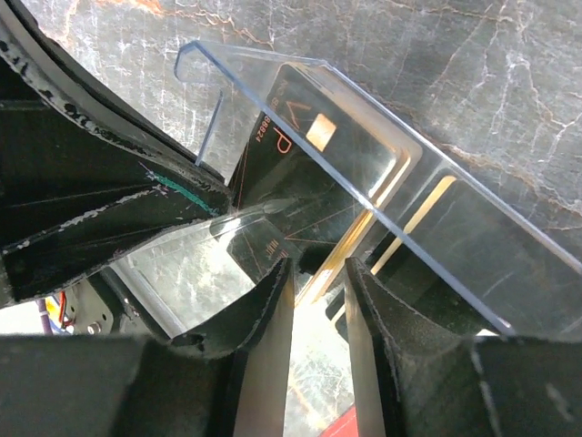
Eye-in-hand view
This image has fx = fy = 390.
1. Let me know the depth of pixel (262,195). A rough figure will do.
16 cm
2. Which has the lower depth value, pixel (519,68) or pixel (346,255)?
pixel (519,68)
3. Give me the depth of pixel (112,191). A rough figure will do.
13 cm
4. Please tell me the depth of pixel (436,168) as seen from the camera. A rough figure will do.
13 cm
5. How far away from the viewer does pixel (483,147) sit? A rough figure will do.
12 cm
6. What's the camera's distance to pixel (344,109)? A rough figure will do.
13 cm
